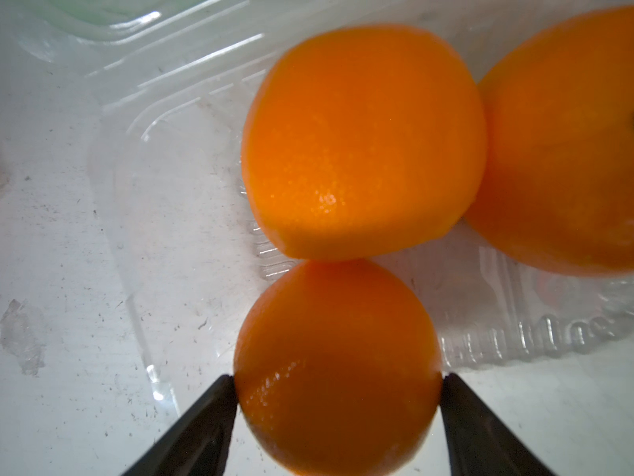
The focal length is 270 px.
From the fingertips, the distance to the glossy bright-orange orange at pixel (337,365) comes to 2.3 cm.
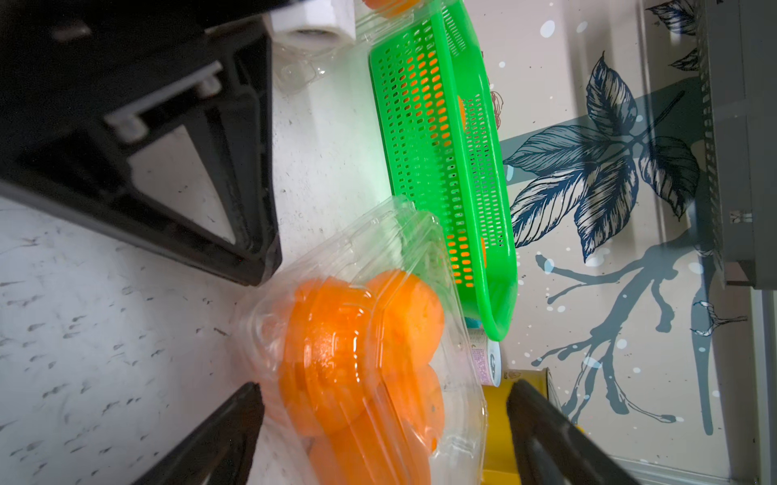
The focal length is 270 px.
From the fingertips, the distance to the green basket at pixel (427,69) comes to 27.2 cm.
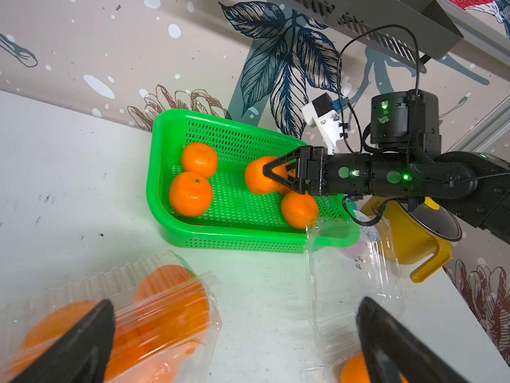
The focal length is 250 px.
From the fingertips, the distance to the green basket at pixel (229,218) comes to 37.6 cm.
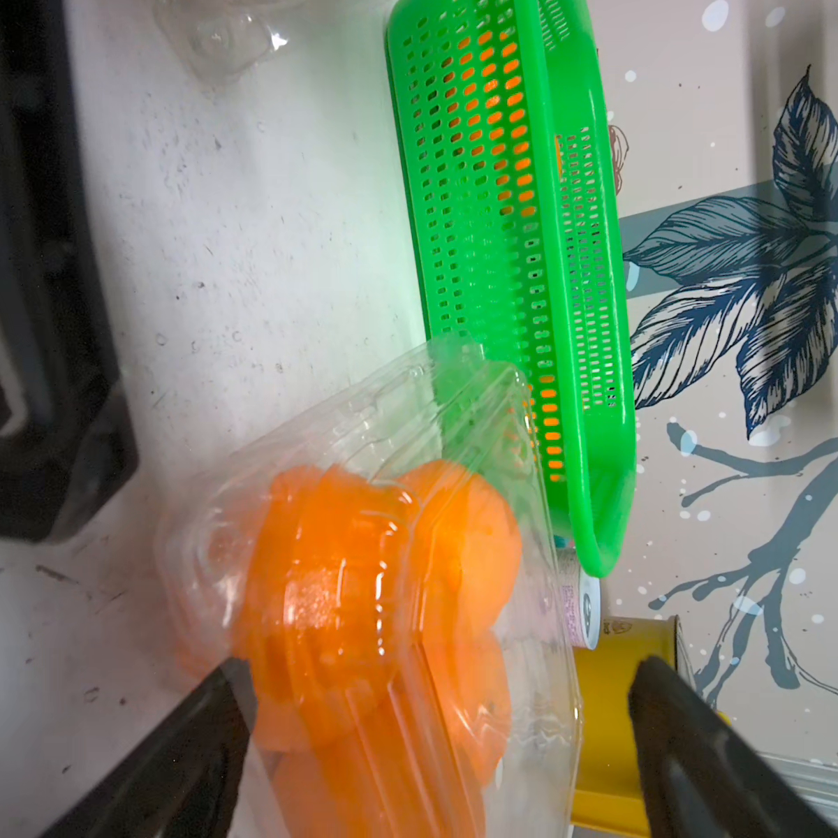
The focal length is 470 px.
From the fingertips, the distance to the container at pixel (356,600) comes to 3.5 cm.
